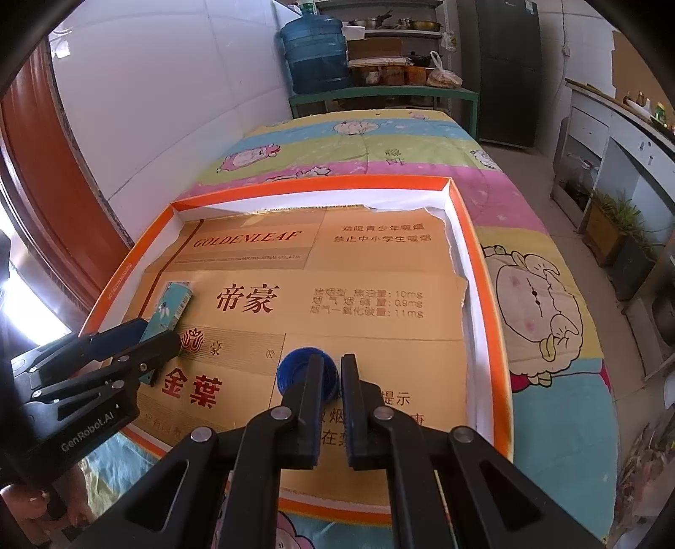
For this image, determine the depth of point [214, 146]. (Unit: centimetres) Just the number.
45.6

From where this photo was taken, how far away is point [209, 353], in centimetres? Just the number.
15.1

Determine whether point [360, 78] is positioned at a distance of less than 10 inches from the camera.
Nope

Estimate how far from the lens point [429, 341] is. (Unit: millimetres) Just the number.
136

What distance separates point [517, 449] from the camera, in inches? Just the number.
3.6

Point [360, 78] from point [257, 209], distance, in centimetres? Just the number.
105.4

